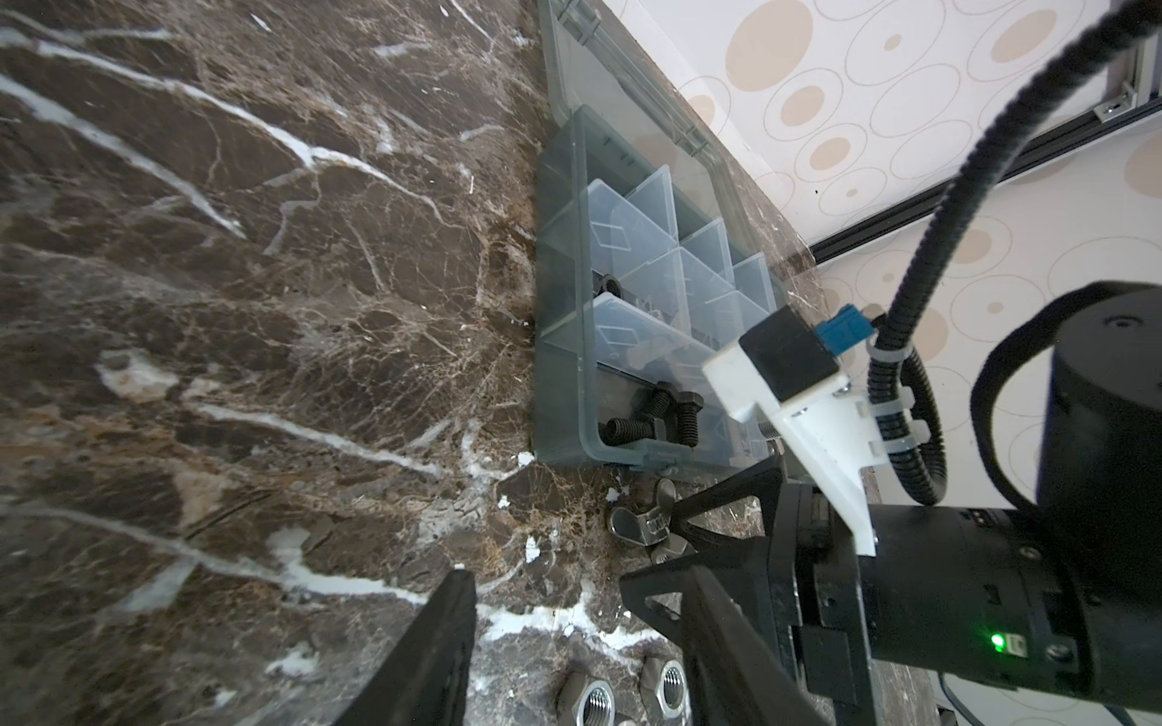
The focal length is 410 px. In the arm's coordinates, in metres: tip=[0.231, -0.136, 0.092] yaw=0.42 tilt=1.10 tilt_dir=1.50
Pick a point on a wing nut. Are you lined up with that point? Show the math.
Wing nut: pixel (639, 525)
Spot straight below the gripper: (411, 588)
Gap right in the picture ≈ 0.129 m
Gap up in the picture ≈ 0.026 m
Picture right, in the arm's axes = (cos(yaw), sin(yaw)) = (cos(0.42), sin(0.42)) = (0.913, 0.408)
Picture up, in the arm's axes = (-sin(yaw), cos(yaw)) = (-0.408, 0.913)
Move = gap right × picture right + gap up × picture up = 0.129 × (0.913, 0.408) + 0.026 × (-0.408, 0.913) = (0.107, 0.076) m
Target = tip + move = (0.231, -0.136) + (0.107, 0.076) = (0.338, -0.060) m
Length of the move = √(0.107² + 0.076²) = 0.131 m
Lined up (within 0.02 m)? 0.131 ≥ 0.02, so no
